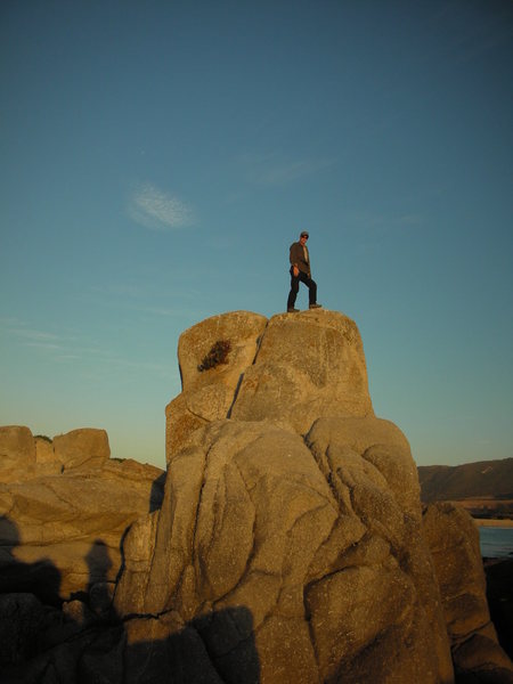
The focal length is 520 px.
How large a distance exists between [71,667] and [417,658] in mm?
6044

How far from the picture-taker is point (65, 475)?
18328mm

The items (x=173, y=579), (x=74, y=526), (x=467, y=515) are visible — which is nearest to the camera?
(x=173, y=579)

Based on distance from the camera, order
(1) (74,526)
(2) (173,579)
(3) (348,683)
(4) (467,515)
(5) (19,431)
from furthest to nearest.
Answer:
1. (5) (19,431)
2. (1) (74,526)
3. (4) (467,515)
4. (2) (173,579)
5. (3) (348,683)

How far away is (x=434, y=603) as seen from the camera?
10000mm

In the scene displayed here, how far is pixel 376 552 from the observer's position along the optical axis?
10.1 m

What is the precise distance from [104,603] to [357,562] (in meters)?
6.01

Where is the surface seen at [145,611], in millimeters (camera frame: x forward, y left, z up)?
(10625, 2281, -5532)

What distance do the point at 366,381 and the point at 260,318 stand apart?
4971mm

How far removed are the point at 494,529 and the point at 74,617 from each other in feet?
237

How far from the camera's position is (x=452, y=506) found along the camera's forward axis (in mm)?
12984

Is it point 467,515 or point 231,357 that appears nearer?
point 467,515

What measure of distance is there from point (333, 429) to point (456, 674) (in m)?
5.69

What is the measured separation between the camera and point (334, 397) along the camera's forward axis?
17328mm

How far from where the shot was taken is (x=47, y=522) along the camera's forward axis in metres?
15.6

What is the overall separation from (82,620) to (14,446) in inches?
1019

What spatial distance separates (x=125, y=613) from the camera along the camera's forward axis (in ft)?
35.5

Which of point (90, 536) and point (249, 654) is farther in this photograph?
point (90, 536)

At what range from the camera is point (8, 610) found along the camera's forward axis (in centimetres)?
1042

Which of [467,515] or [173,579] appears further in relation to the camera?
[467,515]

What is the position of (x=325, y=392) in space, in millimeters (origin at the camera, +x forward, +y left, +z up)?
(17297, -2304, -1695)

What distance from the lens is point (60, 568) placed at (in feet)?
45.0

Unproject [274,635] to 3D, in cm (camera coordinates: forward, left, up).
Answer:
(898, -31, -509)
